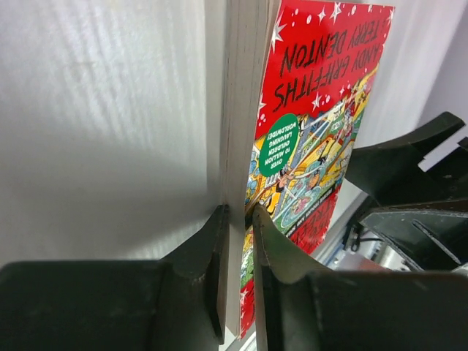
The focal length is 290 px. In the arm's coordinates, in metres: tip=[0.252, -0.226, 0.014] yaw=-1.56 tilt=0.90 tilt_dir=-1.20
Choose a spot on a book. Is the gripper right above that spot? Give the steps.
Book: at (325, 47)
Where the gripper would land: (232, 208)
Gap right in the image ≈ 0.039 m
Gap up in the image ≈ 0.077 m
Image right, in the arm's axes = (cos(yaw), sin(yaw)) = (cos(-1.56), sin(-1.56)) = (0.011, -1.000)
Image up, in the arm's axes = (-sin(yaw), cos(yaw)) = (1.000, 0.011)
Move = gap right * image right + gap up * image up = 0.039 * (0.011, -1.000) + 0.077 * (1.000, 0.011) = (0.077, -0.038) m
New position = tip + move = (0.252, -0.226) + (0.077, -0.038) = (0.329, -0.264) m
Length of the move = sqrt(0.077^2 + (-0.038)^2) = 0.086 m
Lined up (within 0.02 m)? 0.086 >= 0.02, so no
